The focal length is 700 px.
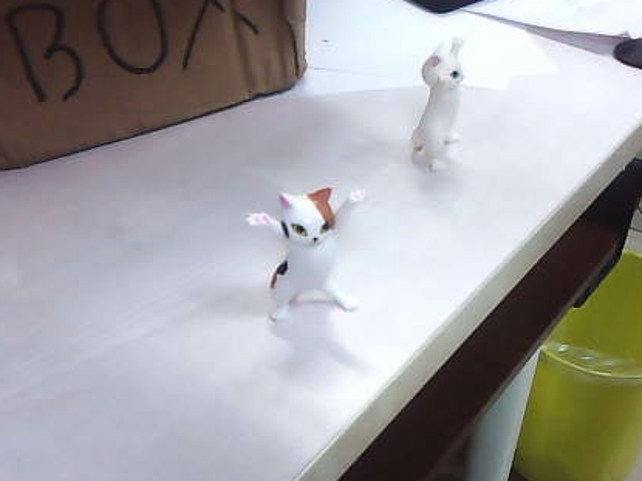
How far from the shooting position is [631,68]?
0.430 meters

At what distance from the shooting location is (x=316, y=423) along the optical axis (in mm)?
234

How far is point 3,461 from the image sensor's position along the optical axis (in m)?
0.230

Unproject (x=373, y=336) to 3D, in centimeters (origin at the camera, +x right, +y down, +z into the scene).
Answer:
(2.0, 3.7, 26.5)

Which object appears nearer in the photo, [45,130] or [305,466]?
[305,466]

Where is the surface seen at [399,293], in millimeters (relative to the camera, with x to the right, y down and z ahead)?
(32, 21, 284)

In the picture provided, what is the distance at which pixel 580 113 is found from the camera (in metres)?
0.392

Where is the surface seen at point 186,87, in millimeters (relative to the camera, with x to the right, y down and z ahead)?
(-74, -84, 396)

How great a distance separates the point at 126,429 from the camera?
0.237 m

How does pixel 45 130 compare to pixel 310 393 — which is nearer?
pixel 310 393

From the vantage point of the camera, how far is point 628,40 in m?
0.454

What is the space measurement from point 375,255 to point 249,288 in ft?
0.184

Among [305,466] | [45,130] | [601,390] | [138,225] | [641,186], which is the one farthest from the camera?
[601,390]

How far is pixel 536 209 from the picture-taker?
324mm

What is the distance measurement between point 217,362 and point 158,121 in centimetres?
18.5

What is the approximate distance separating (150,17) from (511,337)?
241mm

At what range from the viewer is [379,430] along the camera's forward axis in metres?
0.252

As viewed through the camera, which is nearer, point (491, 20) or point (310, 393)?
point (310, 393)

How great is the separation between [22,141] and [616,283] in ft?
2.940

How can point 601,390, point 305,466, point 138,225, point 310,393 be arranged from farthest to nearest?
point 601,390 > point 138,225 > point 310,393 > point 305,466

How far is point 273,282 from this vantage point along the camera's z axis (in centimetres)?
27.5

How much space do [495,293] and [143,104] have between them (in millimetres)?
216

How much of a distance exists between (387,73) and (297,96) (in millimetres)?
61
